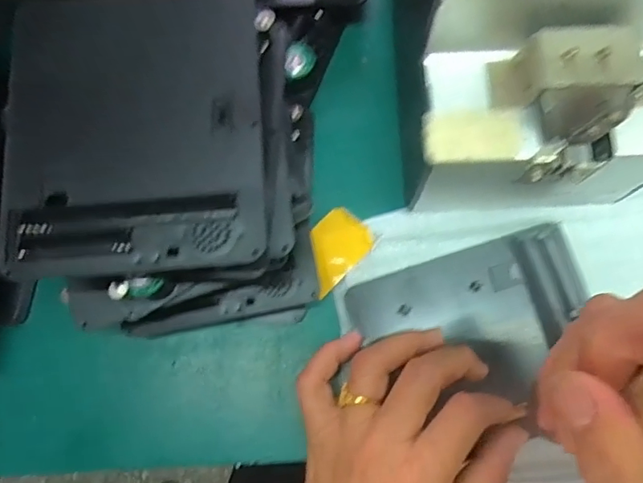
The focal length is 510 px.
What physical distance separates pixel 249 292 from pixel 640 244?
0.754 feet

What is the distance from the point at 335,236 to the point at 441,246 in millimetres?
62

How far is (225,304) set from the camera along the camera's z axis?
276mm

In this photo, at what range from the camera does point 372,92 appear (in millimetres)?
344

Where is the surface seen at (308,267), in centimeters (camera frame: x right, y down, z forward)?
(-0.7, 1.4, 27.7)

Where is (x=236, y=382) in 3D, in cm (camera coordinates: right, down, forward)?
(-4.9, 8.1, 29.3)

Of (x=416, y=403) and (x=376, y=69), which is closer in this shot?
(x=416, y=403)

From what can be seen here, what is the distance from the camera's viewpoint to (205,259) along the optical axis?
0.216 meters

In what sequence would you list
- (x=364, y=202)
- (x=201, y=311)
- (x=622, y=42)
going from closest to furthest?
(x=622, y=42) → (x=201, y=311) → (x=364, y=202)

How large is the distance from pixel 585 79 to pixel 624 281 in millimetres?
140

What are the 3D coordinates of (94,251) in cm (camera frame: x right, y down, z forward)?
(-9.5, 0.5, 21.9)

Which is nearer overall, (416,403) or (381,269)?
(416,403)

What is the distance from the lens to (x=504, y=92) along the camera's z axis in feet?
0.775

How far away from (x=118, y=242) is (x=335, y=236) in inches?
5.04

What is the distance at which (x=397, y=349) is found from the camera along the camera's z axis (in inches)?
10.32

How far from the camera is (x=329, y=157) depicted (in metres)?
0.328

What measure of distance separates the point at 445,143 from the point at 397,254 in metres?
0.083

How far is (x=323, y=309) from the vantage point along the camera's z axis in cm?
29.7

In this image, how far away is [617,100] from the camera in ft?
0.726

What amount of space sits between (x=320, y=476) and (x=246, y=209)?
14.1cm

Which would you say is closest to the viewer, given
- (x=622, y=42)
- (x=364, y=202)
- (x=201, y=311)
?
(x=622, y=42)

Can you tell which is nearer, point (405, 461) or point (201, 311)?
point (405, 461)

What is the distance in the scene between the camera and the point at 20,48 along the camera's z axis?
0.808ft
